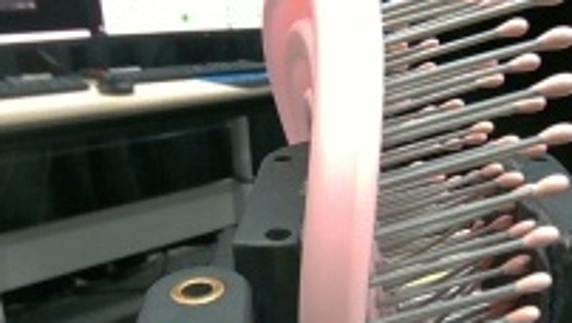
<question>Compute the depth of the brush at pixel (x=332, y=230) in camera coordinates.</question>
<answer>The camera is 0.07 m from the brush at pixel (x=332, y=230).</answer>
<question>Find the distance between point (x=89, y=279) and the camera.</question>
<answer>Approximately 2.18 m.</answer>
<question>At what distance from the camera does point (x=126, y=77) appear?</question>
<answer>The depth is 1.53 m.</answer>
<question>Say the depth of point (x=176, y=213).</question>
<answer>Estimated at 1.89 m.</answer>
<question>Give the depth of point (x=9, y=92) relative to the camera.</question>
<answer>It's roughly 1.43 m from the lens.</answer>
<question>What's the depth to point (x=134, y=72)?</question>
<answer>It's roughly 1.66 m from the lens.</answer>
